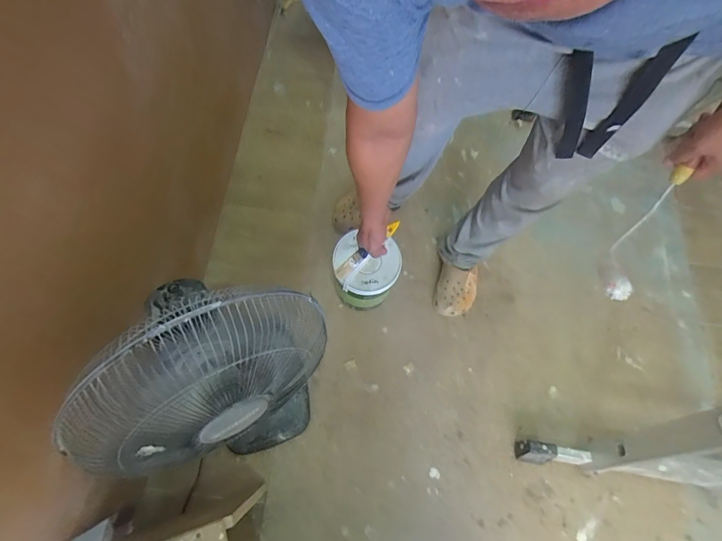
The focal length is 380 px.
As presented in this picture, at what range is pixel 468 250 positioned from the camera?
41.79 inches

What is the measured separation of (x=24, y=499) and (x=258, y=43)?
4.641 ft

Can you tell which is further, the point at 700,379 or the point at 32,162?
the point at 700,379

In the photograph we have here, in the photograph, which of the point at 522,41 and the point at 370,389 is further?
the point at 370,389

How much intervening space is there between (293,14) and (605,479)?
1.868 metres

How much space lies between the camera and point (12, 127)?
408mm

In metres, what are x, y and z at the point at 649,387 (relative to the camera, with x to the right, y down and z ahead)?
(0.835, 0.338, 1.086)

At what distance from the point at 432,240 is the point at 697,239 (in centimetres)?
97.7

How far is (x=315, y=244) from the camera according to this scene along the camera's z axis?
119.8 centimetres

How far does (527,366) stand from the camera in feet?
3.574

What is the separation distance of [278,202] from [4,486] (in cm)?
92.8

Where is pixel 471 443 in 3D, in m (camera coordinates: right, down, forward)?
(0.298, 0.466, 1.009)

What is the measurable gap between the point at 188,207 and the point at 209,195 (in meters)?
0.122

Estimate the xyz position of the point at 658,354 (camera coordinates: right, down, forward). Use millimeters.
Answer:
(885, 250, 1118)

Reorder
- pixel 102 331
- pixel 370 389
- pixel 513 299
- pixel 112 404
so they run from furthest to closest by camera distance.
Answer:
pixel 513 299, pixel 370 389, pixel 102 331, pixel 112 404

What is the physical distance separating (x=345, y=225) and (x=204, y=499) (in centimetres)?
81.6

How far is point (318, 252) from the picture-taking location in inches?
47.05

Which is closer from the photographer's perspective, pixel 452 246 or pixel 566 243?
pixel 452 246

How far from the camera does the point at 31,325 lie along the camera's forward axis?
1.647 feet

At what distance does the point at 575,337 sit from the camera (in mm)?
1130

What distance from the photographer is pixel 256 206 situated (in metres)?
1.228

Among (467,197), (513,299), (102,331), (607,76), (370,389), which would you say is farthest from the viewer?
(467,197)

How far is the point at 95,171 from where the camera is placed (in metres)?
0.612
